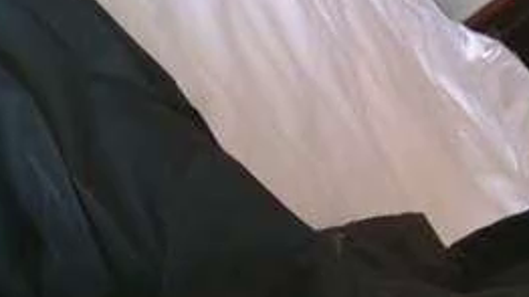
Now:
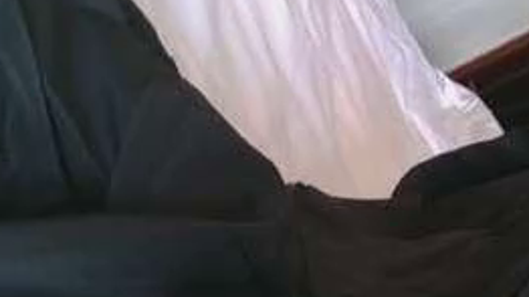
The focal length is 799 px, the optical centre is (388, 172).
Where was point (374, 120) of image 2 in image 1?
[403, 96]
